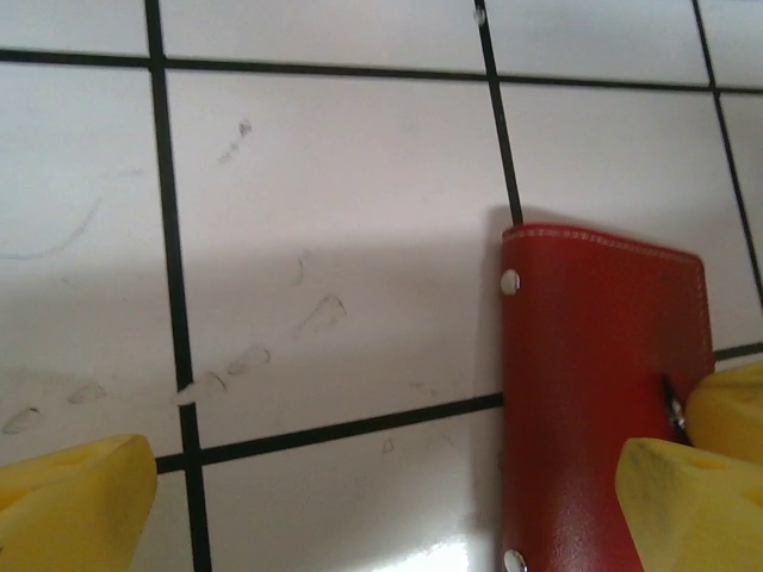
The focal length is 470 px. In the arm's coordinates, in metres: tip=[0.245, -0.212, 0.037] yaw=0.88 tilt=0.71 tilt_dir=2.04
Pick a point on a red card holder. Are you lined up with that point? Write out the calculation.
Red card holder: pixel (605, 310)
Where the gripper would land if it went straight down: (348, 440)
Gap right in the picture ~ 0.069 m
Gap up in the picture ~ 0.035 m
Picture right, in the arm's axes = (cos(yaw), sin(yaw)) = (cos(0.88), sin(0.88)) = (0.637, 0.771)
Picture up, in the arm's axes = (-sin(yaw), cos(yaw)) = (-0.771, 0.637)
Move = gap right * picture right + gap up * picture up = 0.069 * (0.637, 0.771) + 0.035 * (-0.771, 0.637) = (0.017, 0.075) m
Goal = tip + move = (0.245, -0.212) + (0.017, 0.075) = (0.262, -0.137) m
Distance to move = sqrt(0.017**2 + 0.075**2) = 0.077 m
Lined up (within 0.02 m)? 0.077 >= 0.02, so no
